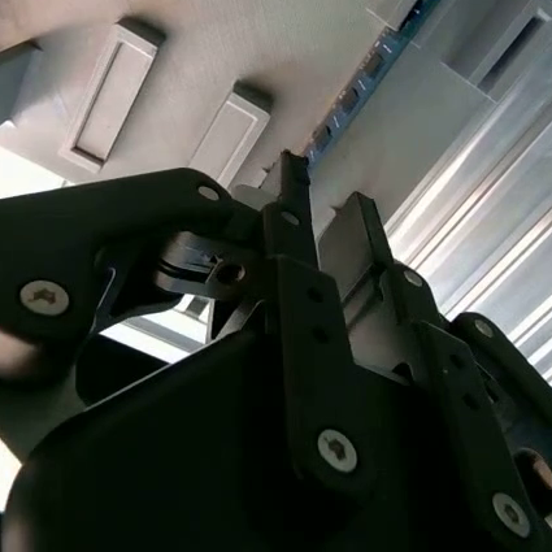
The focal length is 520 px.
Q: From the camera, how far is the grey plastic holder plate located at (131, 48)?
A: 18.5 centimeters
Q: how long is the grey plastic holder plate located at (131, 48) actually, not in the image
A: 6.1 centimeters
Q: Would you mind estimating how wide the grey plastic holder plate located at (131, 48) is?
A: 1.6 centimeters
